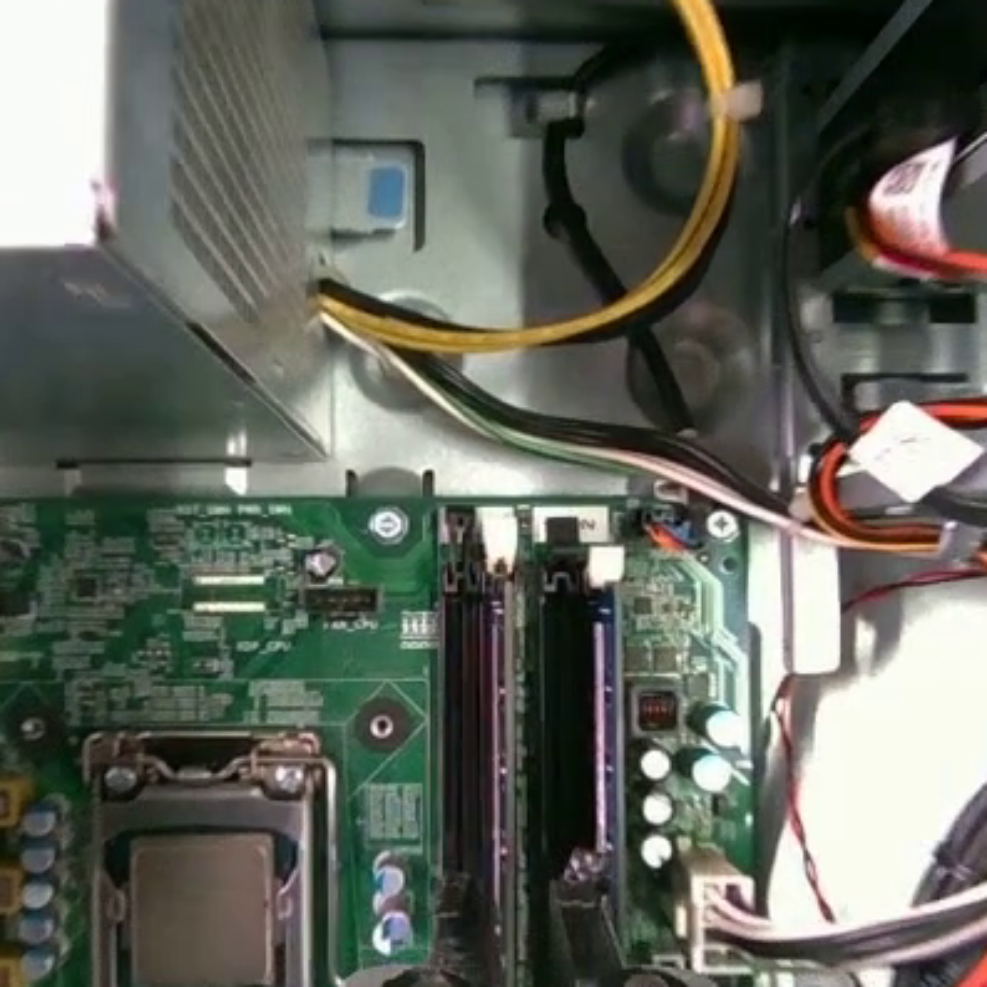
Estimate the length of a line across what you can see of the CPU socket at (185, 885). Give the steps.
True size ≈ 5.1 cm
Edges: (93, 890), (337, 879)
Size in pixels = √((337 − 93)² + (890 − 879)²) = 244 px
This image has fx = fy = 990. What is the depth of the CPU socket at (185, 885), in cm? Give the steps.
Distance from the camera = focal length × true size / size in pixels = 990 × 5.1 / 244 = 20.7 cm
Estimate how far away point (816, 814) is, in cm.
22.7
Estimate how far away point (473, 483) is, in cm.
22.5
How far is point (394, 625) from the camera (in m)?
0.214
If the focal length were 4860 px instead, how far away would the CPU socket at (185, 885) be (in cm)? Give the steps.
Distance from the camera = focal length × true size / size in pixels = 4860 × 5.1 / 244 = 101.6 cm
